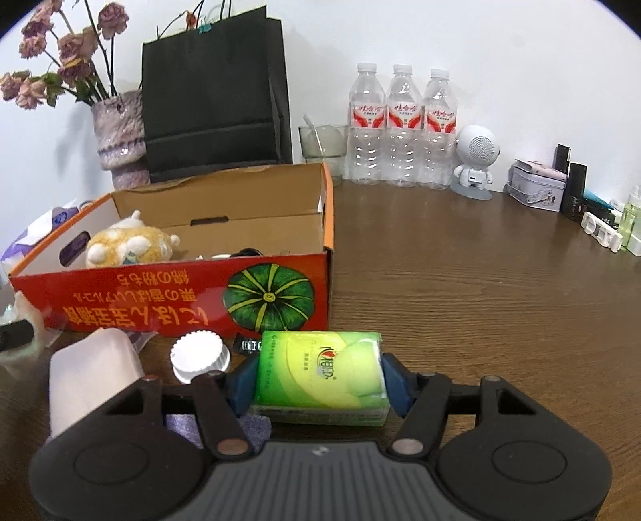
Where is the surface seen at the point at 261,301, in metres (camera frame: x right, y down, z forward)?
(-0.039, 0.008, 0.188)

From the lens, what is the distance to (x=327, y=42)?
0.400m

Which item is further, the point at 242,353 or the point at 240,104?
the point at 240,104

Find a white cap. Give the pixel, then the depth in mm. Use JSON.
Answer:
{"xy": [199, 355], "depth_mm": 178}

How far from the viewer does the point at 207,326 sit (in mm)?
202

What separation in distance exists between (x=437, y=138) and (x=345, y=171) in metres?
0.179

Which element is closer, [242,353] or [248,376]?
[248,376]

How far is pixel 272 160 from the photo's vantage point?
43.9cm

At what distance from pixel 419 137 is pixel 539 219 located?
0.255 meters

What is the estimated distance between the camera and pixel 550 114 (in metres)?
0.397

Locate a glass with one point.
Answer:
(323,146)

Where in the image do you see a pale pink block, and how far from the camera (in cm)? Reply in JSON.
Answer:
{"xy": [94, 377], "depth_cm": 12.0}

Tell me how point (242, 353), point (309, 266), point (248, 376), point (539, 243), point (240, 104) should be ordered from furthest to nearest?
point (240, 104)
point (539, 243)
point (242, 353)
point (309, 266)
point (248, 376)

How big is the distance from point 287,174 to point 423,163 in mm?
273

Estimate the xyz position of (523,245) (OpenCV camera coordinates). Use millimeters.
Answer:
(265, -57, 325)

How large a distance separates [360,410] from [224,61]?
1.638ft

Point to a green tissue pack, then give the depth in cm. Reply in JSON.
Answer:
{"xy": [321, 373], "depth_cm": 12.8}

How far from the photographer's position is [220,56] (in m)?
0.346

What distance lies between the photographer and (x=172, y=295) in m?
0.185

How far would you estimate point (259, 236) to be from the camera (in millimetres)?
348

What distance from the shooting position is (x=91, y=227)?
31.7 cm
